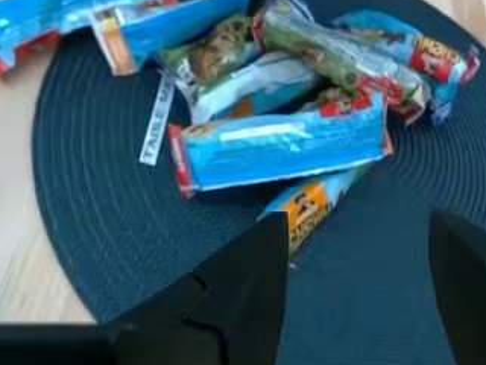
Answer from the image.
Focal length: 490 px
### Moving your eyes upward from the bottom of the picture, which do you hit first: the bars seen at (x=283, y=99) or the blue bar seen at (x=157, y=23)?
The bars

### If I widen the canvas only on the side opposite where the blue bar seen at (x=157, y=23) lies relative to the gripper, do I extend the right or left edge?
Right

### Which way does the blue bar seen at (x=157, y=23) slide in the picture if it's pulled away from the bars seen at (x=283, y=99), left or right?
Left

